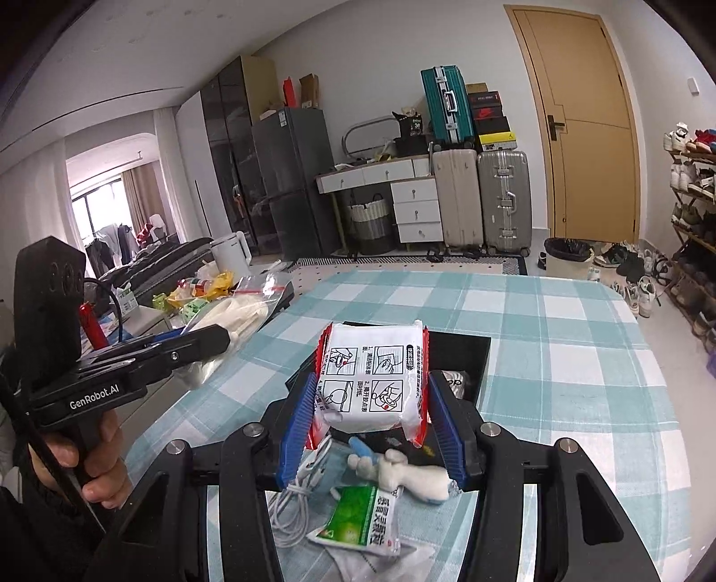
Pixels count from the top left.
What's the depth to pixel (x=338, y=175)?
~1.97 m

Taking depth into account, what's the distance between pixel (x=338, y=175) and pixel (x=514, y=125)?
~1.49 m

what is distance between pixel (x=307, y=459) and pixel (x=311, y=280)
~1.84 m

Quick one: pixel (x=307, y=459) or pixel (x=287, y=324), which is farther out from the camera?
Pixel (x=287, y=324)

